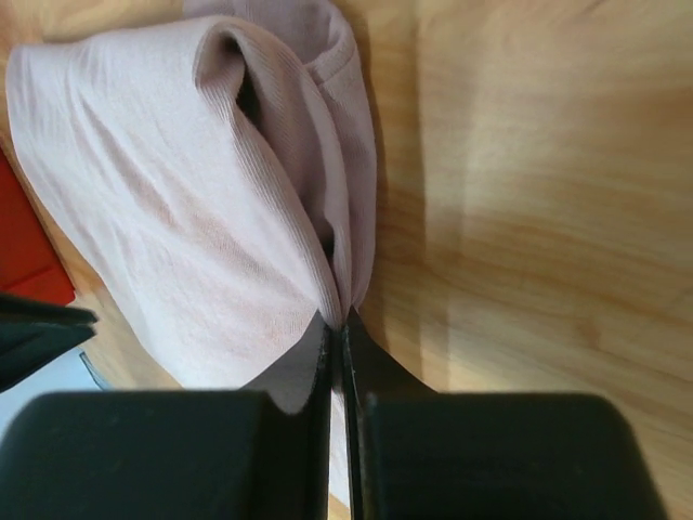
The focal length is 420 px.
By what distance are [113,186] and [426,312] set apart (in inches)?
6.56

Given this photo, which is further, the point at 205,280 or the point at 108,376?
the point at 108,376

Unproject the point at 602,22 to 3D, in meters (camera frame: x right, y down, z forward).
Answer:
(0.046, -0.041, 0.072)

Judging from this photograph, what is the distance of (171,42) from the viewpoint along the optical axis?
12.9 centimetres

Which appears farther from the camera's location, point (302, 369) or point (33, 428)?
point (302, 369)

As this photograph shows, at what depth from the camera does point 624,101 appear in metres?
0.075

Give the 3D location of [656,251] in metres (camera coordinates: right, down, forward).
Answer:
(0.063, -0.001, 0.083)

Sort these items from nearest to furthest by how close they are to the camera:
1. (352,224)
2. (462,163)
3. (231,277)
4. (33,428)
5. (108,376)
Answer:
(33,428) < (462,163) < (352,224) < (231,277) < (108,376)

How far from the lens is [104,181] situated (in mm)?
211

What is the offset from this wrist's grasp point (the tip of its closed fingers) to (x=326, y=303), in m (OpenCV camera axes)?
(-0.004, -0.006, -0.020)

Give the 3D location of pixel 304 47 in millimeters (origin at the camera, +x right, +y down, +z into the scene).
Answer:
(-10, -58, 114)

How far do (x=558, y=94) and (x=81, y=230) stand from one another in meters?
0.276

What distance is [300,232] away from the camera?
125mm

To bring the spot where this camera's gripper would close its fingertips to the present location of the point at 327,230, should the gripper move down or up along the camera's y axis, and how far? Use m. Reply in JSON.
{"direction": "up", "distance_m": 0.029}

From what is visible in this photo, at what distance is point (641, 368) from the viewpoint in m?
0.096

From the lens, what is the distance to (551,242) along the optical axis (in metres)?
0.096

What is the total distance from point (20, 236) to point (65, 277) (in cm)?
7.6

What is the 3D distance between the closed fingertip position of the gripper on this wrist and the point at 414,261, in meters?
0.037

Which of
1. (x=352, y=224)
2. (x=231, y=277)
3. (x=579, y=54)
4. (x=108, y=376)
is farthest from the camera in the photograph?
(x=108, y=376)

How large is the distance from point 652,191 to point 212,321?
0.180m

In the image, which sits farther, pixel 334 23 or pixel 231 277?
pixel 231 277

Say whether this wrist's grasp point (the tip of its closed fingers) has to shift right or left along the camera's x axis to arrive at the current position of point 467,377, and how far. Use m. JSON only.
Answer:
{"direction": "right", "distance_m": 0.042}

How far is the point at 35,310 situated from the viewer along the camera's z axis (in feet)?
1.099

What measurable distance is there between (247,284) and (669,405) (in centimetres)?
13.7

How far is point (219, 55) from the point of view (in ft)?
0.388

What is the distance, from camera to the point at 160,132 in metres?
0.157

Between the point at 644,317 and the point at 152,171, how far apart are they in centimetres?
17.8
